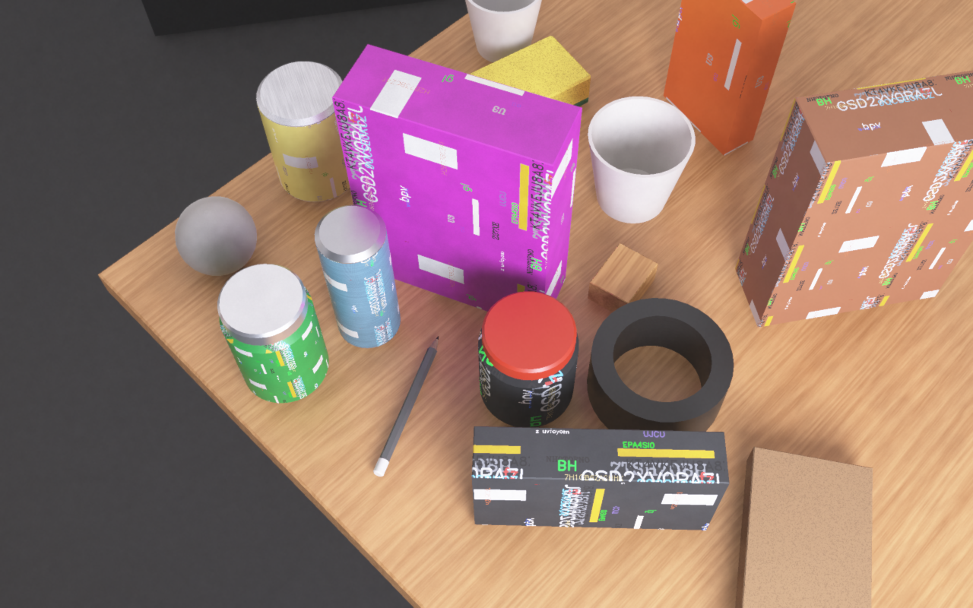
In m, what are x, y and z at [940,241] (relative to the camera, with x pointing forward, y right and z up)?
(0.789, 0.352, 0.049)

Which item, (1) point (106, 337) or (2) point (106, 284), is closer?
(2) point (106, 284)

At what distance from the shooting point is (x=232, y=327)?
73.6 cm

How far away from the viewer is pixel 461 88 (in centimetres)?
71.0

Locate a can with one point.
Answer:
(304, 130)

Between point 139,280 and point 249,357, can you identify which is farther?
point 139,280

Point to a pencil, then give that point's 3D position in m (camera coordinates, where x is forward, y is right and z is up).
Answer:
(406, 410), at (0.809, -0.064, -0.084)

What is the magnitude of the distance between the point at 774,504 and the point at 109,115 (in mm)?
1646

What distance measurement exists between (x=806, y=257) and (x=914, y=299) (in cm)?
15.8

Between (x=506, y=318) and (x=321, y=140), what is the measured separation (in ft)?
0.789

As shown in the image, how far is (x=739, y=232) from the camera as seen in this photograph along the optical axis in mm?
907

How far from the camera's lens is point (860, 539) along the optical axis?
2.390ft

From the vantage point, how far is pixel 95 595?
4.890 feet

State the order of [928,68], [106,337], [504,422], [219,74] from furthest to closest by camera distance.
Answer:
[219,74] > [106,337] > [928,68] > [504,422]

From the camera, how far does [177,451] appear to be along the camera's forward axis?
1610 millimetres

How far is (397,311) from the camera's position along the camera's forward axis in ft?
2.748

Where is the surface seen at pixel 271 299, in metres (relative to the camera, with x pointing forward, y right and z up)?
(0.748, -0.158, 0.003)

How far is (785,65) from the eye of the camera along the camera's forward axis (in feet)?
3.326

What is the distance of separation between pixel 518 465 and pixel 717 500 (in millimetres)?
143
